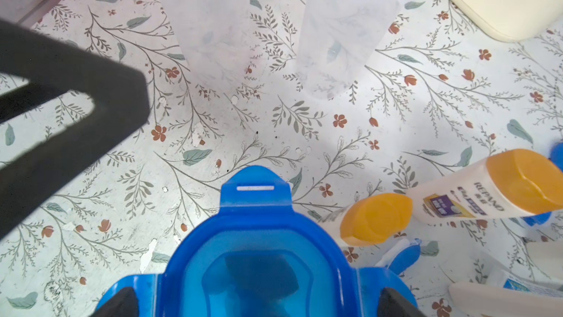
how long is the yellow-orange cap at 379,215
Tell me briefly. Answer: Best guess, 4 cm.
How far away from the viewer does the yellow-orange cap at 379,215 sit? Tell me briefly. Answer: The depth is 14 cm.
